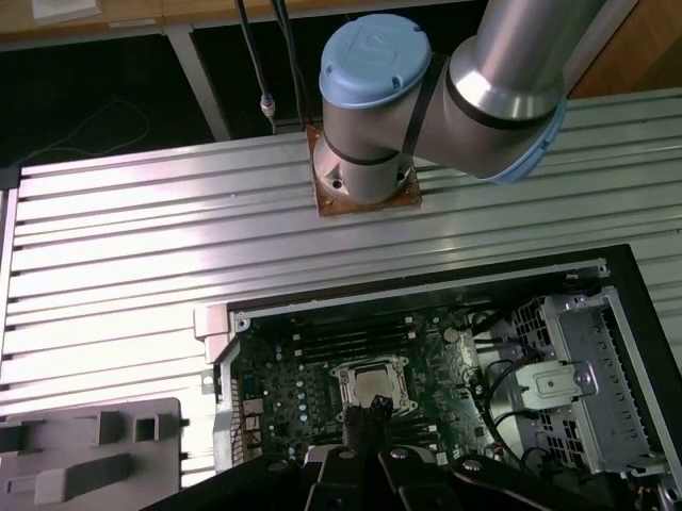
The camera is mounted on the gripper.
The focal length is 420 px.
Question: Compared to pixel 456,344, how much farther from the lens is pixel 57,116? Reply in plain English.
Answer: Close to 111.5 centimetres.

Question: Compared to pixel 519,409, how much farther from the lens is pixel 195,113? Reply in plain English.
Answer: Close to 111.9 centimetres.

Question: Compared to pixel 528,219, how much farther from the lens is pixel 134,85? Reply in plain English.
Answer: Close to 107.3 centimetres.

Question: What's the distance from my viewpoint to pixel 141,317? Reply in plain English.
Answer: I'd estimate 58.4 centimetres.

